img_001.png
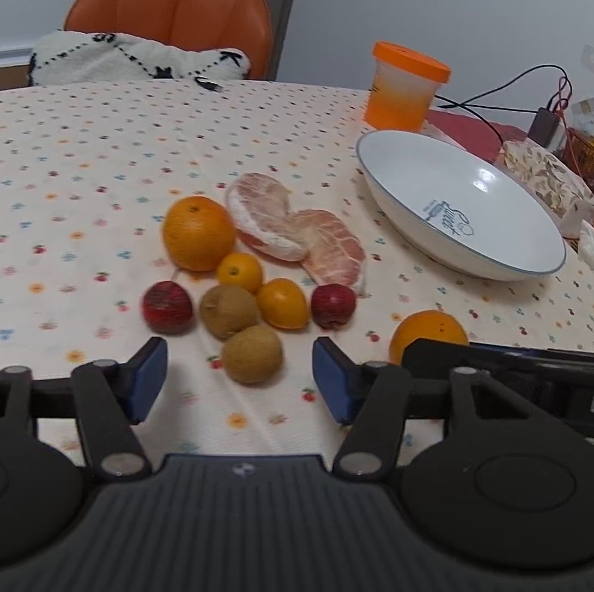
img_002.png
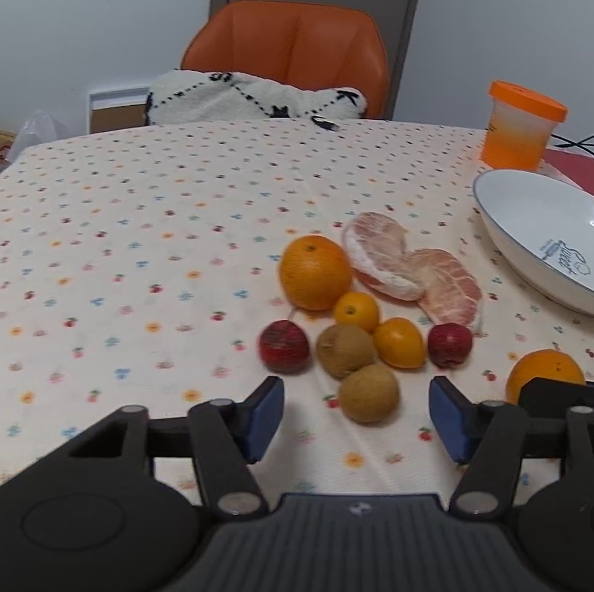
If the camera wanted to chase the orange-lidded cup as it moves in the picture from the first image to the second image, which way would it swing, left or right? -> right
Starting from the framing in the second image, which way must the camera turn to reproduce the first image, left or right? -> right
